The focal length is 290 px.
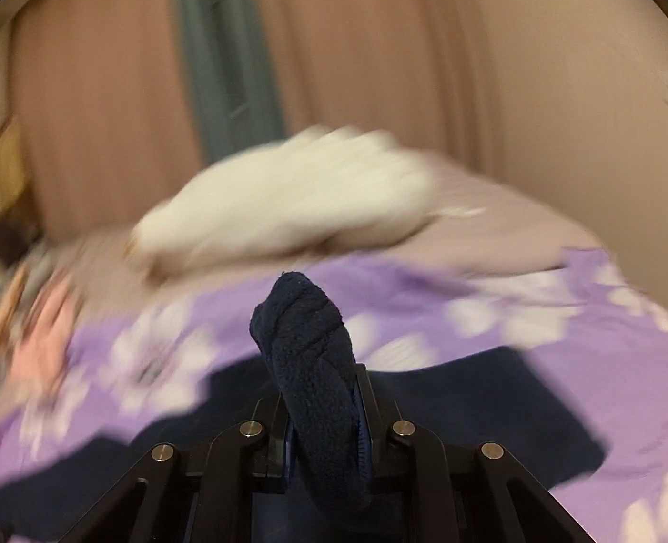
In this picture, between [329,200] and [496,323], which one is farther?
[329,200]

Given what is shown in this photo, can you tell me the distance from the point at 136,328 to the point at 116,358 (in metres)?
0.07

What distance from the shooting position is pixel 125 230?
113.0cm

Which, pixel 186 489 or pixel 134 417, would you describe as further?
pixel 134 417

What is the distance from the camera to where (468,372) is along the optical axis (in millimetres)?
308

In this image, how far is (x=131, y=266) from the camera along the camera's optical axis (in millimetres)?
779

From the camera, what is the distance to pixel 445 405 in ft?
0.90

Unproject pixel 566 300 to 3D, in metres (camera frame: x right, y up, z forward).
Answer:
(0.386, -0.037, 0.380)

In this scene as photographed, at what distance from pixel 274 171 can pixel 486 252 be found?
16.22 inches

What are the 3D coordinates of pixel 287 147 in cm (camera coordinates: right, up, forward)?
(-10.3, 28.2, 62.3)

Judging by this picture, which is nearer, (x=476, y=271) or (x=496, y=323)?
(x=496, y=323)

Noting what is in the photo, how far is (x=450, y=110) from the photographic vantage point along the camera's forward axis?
109.9 cm

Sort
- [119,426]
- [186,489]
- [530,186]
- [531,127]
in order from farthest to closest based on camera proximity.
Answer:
[530,186] → [531,127] → [119,426] → [186,489]

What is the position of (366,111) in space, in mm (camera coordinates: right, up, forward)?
(135, 647, 1073)

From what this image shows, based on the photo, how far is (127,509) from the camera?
0.04m

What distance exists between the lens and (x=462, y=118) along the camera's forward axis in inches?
44.09

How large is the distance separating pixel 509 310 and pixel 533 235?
211mm

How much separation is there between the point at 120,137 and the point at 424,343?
140.2cm

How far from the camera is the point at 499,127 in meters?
1.15

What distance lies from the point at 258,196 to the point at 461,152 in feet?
3.49

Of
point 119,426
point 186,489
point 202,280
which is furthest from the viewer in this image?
point 202,280

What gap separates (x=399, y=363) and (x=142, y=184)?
4.186 ft

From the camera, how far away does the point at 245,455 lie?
64mm
